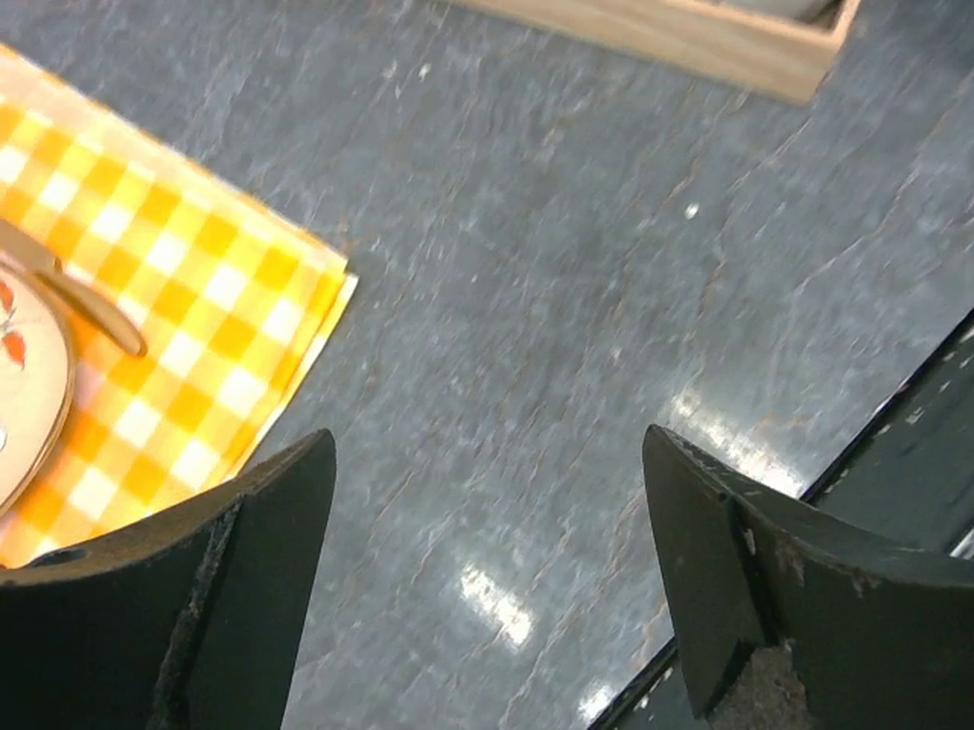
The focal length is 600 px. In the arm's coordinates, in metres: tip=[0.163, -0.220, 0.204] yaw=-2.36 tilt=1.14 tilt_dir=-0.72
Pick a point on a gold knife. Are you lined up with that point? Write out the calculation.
Gold knife: at (35, 257)
Where the gripper would land if it went straight down: (543, 486)
Error right in the picture ≈ -0.346 m
Error up in the picture ≈ 0.156 m
Picture right, in the arm's axes = (cos(yaw), sin(yaw)) = (cos(-2.36), sin(-2.36)) = (-0.710, -0.704)
Picture up, in the arm's axes = (-sin(yaw), cos(yaw)) = (0.704, -0.710)
Move = error right · picture right + error up · picture up = -0.346 · (-0.710, -0.704) + 0.156 · (0.704, -0.710) = (0.355, 0.133) m
New position = tip + move = (0.163, -0.220) + (0.355, 0.133) = (0.518, -0.087) m
Length of the move = √(0.355² + 0.133²) = 0.379 m
Lined up (within 0.02 m)? 0.379 ≥ 0.02, so no
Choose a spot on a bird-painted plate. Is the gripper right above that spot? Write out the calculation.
Bird-painted plate: at (35, 341)
Where the gripper would land if it went straight down: (543, 486)
Error right in the picture ≈ -0.326 m
Error up in the picture ≈ 0.094 m
Picture right, in the arm's axes = (cos(yaw), sin(yaw)) = (cos(-2.36), sin(-2.36)) = (-0.710, -0.704)
Picture up, in the arm's axes = (-sin(yaw), cos(yaw)) = (0.704, -0.710)
Move = error right · picture right + error up · picture up = -0.326 · (-0.710, -0.704) + 0.094 · (0.704, -0.710) = (0.298, 0.163) m
New position = tip + move = (0.163, -0.220) + (0.298, 0.163) = (0.461, -0.057) m
Length of the move = √(0.298² + 0.163²) = 0.340 m
Lined up (within 0.02 m)? 0.340 ≥ 0.02, so no
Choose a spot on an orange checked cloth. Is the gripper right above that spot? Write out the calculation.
Orange checked cloth: at (235, 297)
Where the gripper would land if it went straight down: (543, 486)
Error right in the picture ≈ -0.194 m
Error up in the picture ≈ 0.119 m
Picture right, in the arm's axes = (cos(yaw), sin(yaw)) = (cos(-2.36), sin(-2.36)) = (-0.710, -0.704)
Picture up, in the arm's axes = (-sin(yaw), cos(yaw)) = (0.704, -0.710)
Move = error right · picture right + error up · picture up = -0.194 · (-0.710, -0.704) + 0.119 · (0.704, -0.710) = (0.222, 0.052) m
New position = tip + move = (0.163, -0.220) + (0.222, 0.052) = (0.385, -0.168) m
Length of the move = √(0.222² + 0.052²) = 0.228 m
Lined up (within 0.02 m)? 0.228 ≥ 0.02, so no
